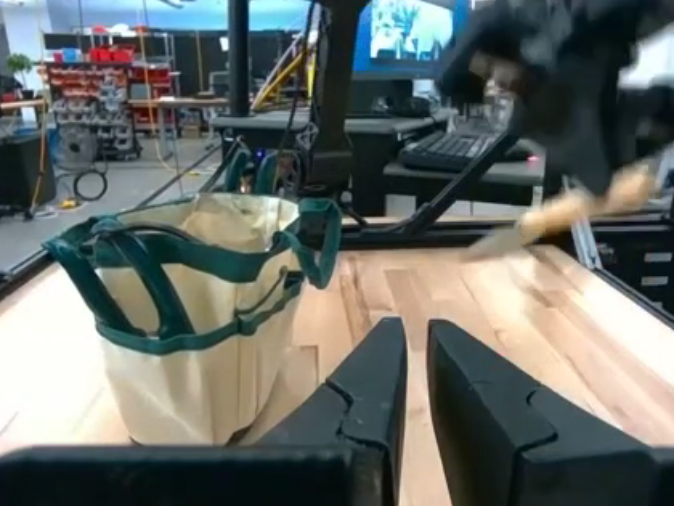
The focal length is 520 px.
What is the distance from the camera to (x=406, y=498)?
1.036 ft

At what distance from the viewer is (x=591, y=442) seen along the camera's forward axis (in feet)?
0.187

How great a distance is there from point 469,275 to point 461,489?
0.543 metres

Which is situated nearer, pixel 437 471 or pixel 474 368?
pixel 474 368

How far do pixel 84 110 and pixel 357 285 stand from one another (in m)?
4.059

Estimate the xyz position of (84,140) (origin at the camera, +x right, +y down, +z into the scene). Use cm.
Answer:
(-189.8, -84.7, 401.3)

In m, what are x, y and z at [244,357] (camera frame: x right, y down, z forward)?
(-0.055, 0.063, 0.319)

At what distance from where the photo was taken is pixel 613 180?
11.41 inches

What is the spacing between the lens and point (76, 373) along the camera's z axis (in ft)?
1.441

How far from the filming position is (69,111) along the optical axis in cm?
395.3

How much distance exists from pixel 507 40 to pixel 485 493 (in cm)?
26.9

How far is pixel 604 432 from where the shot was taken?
0.060 meters

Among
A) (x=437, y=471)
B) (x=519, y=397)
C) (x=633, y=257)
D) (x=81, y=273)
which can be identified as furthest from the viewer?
(x=633, y=257)

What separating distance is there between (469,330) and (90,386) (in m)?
0.330

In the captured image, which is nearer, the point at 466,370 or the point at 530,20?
the point at 466,370

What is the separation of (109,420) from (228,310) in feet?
0.528

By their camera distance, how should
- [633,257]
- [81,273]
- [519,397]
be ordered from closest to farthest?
[519,397] < [81,273] < [633,257]

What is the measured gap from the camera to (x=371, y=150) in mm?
1090

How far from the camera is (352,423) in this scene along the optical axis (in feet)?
0.208

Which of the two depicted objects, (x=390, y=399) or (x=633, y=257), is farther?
(x=633, y=257)

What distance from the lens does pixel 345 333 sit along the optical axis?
490 millimetres

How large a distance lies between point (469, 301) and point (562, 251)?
0.711 feet

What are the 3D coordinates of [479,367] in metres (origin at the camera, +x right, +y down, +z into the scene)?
(0.022, 0.018, 0.080)
